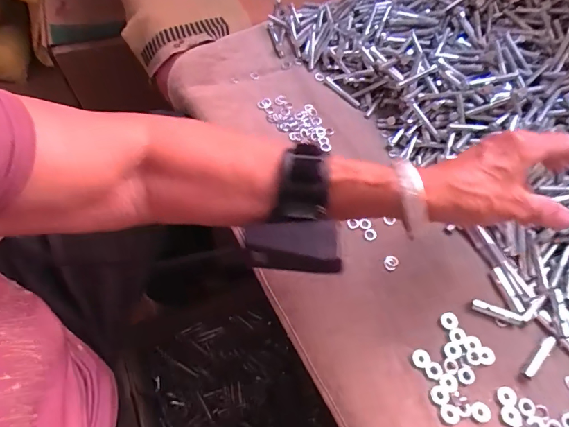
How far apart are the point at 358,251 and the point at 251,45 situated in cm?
31.3

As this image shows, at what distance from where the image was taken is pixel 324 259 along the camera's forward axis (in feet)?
0.893

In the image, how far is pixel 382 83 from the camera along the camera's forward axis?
0.493 metres

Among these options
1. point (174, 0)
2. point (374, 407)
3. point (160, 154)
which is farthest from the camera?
point (174, 0)

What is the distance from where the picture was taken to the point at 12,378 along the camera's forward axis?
24.6 centimetres

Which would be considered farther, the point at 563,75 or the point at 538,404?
the point at 563,75

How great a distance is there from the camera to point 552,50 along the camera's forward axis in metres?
0.456

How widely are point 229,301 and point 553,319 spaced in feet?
1.717

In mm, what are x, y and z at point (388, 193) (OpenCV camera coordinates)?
(73, -14, 287)

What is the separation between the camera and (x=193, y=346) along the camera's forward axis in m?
0.702

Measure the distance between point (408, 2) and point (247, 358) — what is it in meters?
0.600

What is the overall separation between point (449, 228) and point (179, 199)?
27.6 centimetres

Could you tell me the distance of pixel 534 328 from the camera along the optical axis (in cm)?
37.5

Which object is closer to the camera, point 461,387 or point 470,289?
point 461,387

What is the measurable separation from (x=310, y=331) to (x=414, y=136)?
0.252 m

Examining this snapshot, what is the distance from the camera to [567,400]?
0.351 meters

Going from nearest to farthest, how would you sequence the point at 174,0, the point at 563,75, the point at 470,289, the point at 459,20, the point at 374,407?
the point at 374,407 < the point at 470,289 < the point at 563,75 < the point at 459,20 < the point at 174,0

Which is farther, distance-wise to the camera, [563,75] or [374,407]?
[563,75]

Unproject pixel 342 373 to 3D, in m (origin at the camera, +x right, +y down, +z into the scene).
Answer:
(0.050, 0.138, 0.352)

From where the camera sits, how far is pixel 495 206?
0.927 ft

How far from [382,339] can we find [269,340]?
403mm

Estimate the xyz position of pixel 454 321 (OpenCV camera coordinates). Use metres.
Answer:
(0.155, 0.099, 0.374)

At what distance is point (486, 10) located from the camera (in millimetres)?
507
